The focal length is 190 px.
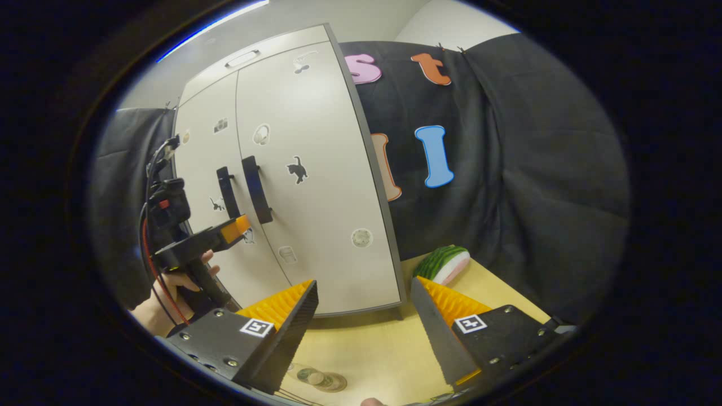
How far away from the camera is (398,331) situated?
396 mm

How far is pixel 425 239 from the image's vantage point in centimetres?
75.3

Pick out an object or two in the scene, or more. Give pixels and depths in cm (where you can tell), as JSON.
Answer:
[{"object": "watermelon-slice toy", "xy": [442, 264], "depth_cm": 50.0}, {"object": "cabinet", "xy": [316, 186], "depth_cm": 33.5}, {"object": "wooden table", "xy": [366, 349]}]

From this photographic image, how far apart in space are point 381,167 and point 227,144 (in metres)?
0.54

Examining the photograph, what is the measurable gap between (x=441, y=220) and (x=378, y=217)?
0.50 meters

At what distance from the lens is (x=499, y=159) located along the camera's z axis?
0.63 meters

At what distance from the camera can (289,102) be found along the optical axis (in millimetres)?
290

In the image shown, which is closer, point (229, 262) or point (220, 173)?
point (220, 173)

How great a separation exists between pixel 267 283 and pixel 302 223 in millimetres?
236

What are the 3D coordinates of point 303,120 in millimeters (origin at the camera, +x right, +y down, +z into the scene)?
(-112, -193, 302)

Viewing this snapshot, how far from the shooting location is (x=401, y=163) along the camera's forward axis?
0.68 metres

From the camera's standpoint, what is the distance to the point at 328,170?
1.075ft

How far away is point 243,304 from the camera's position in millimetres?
413

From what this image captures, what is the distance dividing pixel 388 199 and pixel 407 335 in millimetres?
560

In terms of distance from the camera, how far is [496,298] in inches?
14.42

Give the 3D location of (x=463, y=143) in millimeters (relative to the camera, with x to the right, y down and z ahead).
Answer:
(447, -316, 649)

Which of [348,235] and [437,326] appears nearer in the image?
[437,326]
